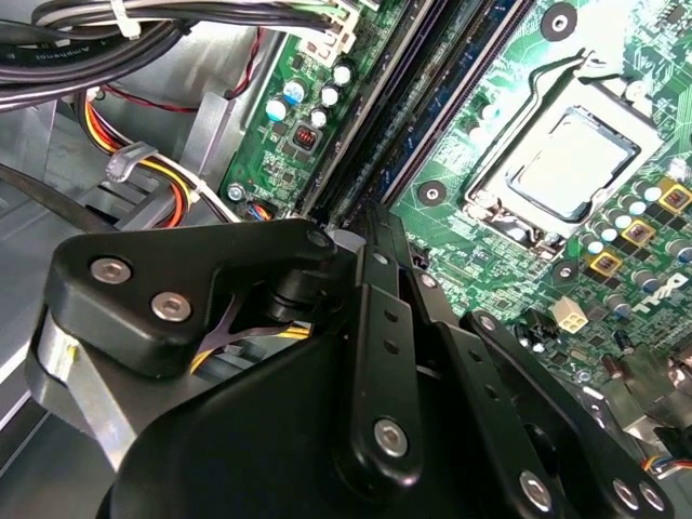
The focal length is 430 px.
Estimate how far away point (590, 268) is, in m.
0.197
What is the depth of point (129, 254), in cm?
8.2
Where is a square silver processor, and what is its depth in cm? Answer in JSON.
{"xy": [577, 141], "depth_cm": 16.3}
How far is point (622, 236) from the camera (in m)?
0.185
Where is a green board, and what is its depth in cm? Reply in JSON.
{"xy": [267, 167], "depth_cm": 18.3}
